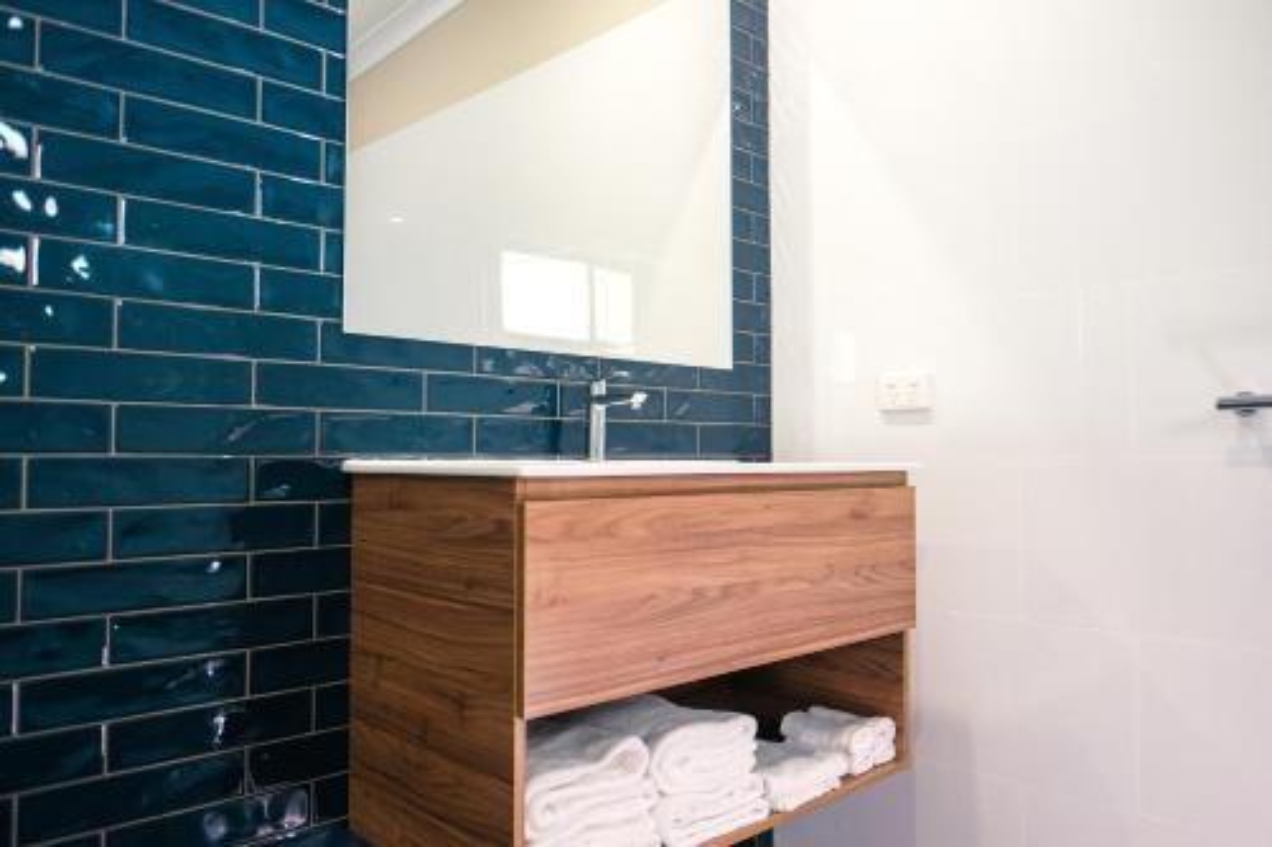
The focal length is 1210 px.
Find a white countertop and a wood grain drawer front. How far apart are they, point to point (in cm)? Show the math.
White countertop: at (599, 469), depth: about 174.1 cm
Wood grain drawer front: at (705, 583), depth: about 189.7 cm
Difference across the image: about 24.6 cm
Depth difference = 189.7 - 174.1 = 15.6 cm
Straight-line distance = sqrt(difference across the image^2 + depth difference^2) = sqrt(24.6^2 + 15.6^2) = 29.1 cm
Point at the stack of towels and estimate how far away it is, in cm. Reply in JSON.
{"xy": [588, 789], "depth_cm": 182.9}
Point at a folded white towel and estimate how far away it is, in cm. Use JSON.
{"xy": [683, 741], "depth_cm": 199.9}
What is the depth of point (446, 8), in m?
2.31
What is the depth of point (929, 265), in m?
2.56
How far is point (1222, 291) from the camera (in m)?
2.14
